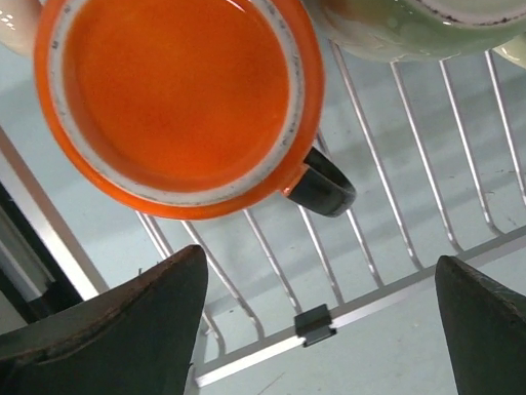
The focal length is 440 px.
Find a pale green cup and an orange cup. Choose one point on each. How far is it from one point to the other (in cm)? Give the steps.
Pale green cup: at (397, 13), depth ~ 12.5 cm
Orange cup: at (179, 63), depth ~ 12.3 cm
Offset across the image ~ 6.3 cm
Depth offset = 12.5 - 12.3 = 0.2 cm
Straight-line distance = sqrt(offset across the image**2 + depth offset**2) = sqrt(6.3**2 + 0.2**2) = 6.3 cm
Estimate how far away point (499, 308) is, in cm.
9.4
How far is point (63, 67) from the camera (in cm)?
11.8
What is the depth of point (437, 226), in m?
0.29
